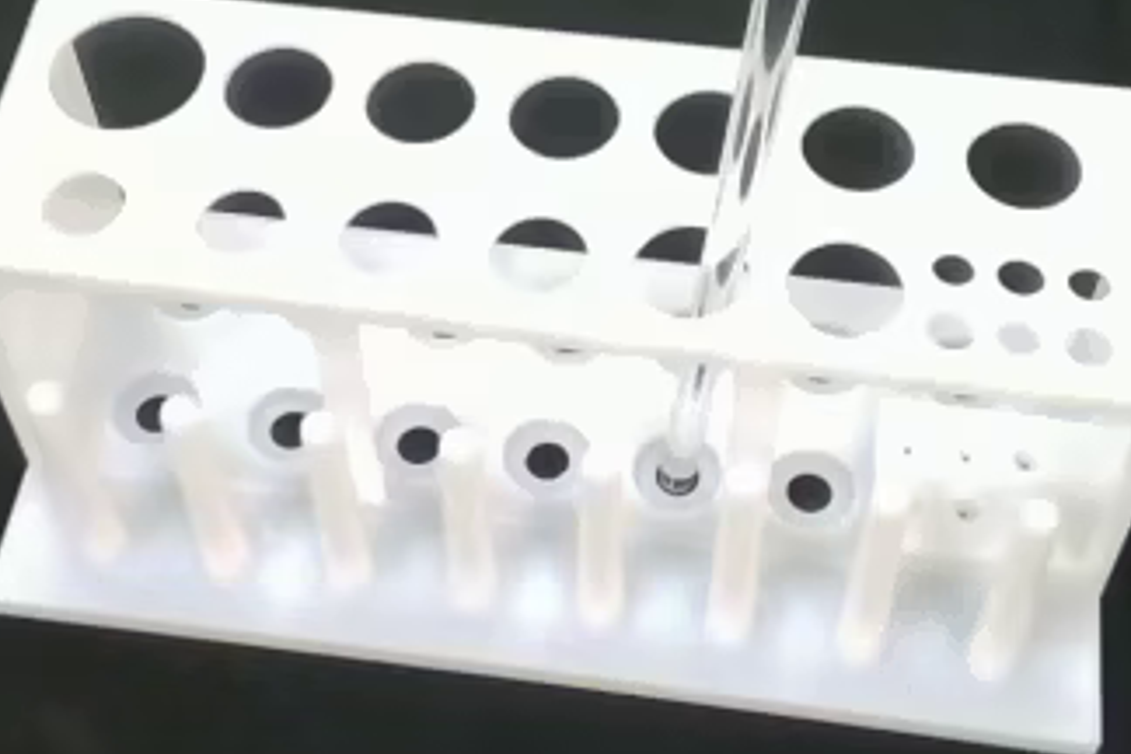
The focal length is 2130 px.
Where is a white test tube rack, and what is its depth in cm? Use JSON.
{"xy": [378, 253], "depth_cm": 40.2}
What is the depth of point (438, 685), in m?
0.440
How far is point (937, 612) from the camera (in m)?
0.439
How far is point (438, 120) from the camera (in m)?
0.428
